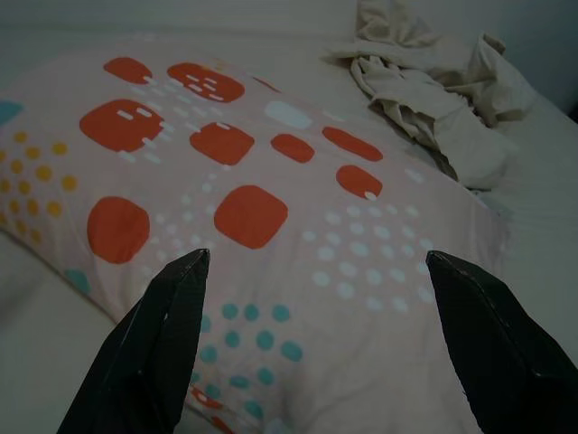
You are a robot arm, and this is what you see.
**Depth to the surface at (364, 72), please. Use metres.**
About 0.826 m.

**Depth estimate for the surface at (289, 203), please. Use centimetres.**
About 35.2 cm.

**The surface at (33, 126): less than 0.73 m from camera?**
Yes.

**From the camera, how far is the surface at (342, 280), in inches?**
About 12.3 in.

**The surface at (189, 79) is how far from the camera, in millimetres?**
About 439 mm.

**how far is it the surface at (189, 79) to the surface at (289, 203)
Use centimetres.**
About 21.2 cm.

